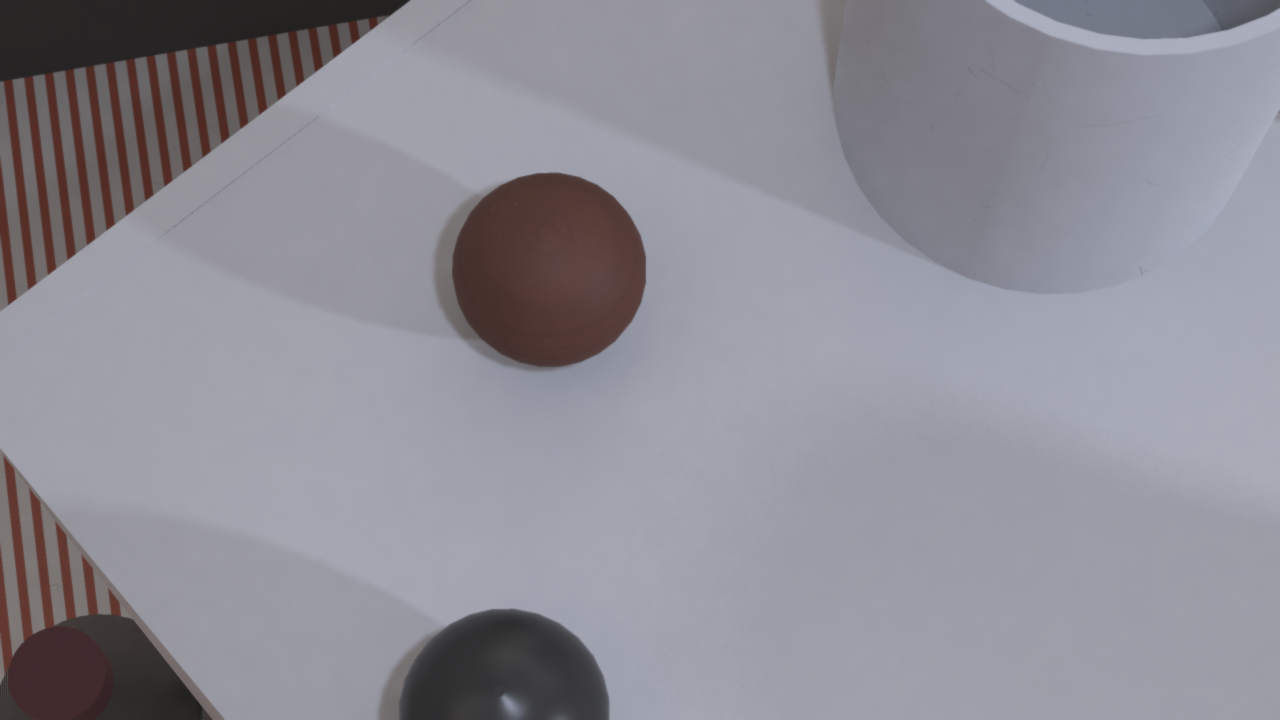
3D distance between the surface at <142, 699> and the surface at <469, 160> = 319mm.
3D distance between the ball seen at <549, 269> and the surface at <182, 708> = 370mm.
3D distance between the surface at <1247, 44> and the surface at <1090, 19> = 121mm.
